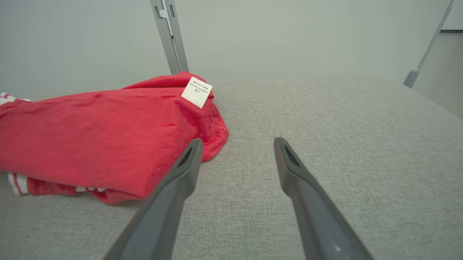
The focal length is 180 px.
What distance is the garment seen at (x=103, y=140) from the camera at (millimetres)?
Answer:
around 164 millimetres
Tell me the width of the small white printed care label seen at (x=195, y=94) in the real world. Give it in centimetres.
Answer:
around 2.7 centimetres
